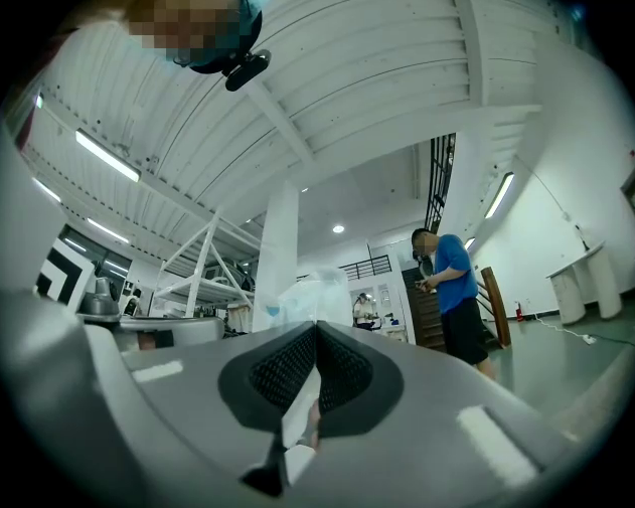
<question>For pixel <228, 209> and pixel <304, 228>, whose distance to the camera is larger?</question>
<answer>Pixel <304, 228></answer>
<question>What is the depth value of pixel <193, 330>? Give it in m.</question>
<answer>0.10 m</answer>
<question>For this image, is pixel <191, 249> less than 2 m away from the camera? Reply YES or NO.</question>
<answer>YES</answer>
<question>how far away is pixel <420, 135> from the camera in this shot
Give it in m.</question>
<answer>1.06 m</answer>
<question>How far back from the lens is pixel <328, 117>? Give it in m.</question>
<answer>1.17 m</answer>
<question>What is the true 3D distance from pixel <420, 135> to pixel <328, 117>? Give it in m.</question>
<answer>0.91 m</answer>
